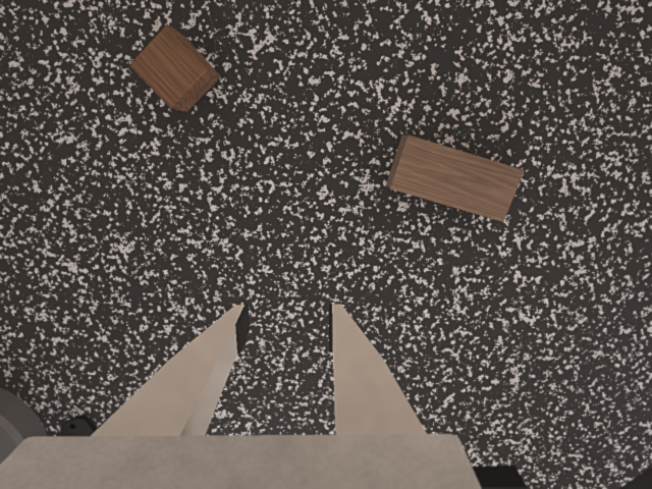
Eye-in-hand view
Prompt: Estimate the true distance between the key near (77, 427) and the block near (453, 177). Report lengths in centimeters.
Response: Roughly 28.9 cm

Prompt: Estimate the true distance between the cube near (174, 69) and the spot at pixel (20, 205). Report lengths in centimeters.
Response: Roughly 13.1 cm

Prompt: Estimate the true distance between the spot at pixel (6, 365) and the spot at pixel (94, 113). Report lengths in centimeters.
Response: Roughly 17.6 cm

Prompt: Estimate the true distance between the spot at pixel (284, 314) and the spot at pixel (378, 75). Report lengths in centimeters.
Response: Roughly 15.1 cm

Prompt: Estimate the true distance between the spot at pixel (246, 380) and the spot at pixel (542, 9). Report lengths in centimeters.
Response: Roughly 27.6 cm

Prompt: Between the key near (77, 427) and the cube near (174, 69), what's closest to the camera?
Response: The cube

